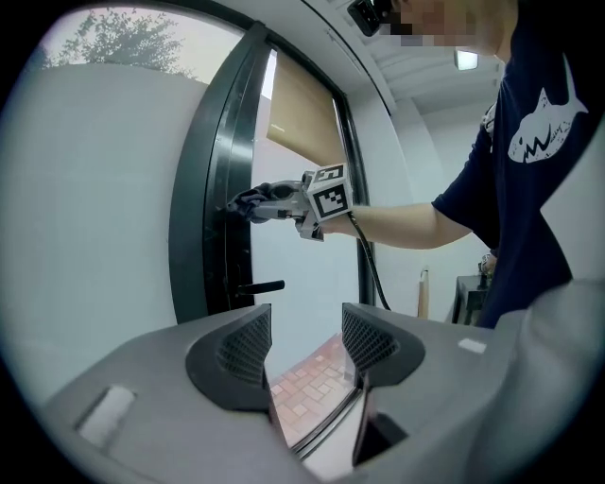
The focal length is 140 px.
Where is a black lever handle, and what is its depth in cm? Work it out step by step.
Position in the image: (263, 286)
Endpoints: (236, 291), (285, 285)
Size in the image = √((285 - 236)² + (291 - 285)²) = 49 px
True size ≈ 11.8 cm
Distance = focal length × true size / size in the image = 140 × 11.8 / 49 = 33.7 cm
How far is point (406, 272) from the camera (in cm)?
76.8
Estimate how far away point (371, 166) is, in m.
0.88
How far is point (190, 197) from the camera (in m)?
0.22
